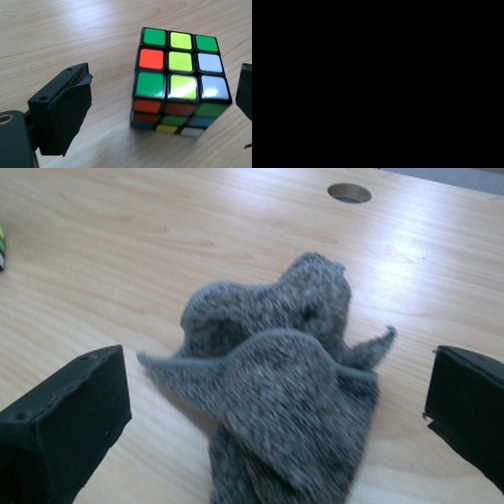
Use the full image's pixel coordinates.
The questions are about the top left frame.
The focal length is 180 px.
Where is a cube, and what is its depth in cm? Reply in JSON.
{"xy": [181, 82], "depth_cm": 10.8}
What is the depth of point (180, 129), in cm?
13.4
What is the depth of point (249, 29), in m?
0.23
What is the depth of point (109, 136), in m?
0.14
